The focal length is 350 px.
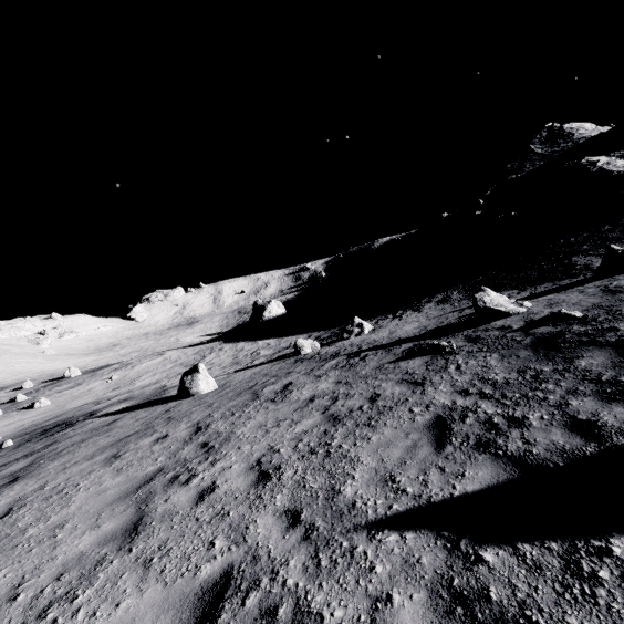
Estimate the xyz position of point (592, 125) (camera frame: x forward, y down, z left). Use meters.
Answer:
(48.42, -25.10, -37.86)

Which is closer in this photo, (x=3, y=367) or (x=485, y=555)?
(x=485, y=555)

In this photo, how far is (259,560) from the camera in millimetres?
4288

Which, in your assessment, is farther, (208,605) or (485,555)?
(208,605)

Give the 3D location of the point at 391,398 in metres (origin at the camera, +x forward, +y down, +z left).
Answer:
(7.94, 1.93, -1.74)

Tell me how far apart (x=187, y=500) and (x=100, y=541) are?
1.34 metres

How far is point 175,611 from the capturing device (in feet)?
12.7

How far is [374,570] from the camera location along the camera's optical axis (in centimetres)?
372

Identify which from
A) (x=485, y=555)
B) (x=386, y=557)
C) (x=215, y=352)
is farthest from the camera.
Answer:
(x=215, y=352)

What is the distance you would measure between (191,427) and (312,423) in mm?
3931

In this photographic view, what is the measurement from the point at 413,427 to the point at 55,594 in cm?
561

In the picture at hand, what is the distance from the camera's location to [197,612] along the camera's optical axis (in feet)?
12.4

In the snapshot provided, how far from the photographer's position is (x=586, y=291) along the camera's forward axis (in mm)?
11629

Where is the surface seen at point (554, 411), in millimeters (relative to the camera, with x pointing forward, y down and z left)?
(5563, 1519, -3691)

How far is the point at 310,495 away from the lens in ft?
17.3

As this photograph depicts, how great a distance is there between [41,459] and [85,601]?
28.3ft

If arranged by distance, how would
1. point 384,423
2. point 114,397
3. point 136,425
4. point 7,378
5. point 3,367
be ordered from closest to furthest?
point 384,423 → point 136,425 → point 114,397 → point 7,378 → point 3,367

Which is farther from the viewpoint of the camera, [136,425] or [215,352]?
[215,352]

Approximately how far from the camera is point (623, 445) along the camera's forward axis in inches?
173

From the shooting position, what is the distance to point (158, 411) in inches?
533

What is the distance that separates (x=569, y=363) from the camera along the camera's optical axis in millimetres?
6924

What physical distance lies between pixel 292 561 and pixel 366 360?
27.5 ft

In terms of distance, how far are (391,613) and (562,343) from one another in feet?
22.9
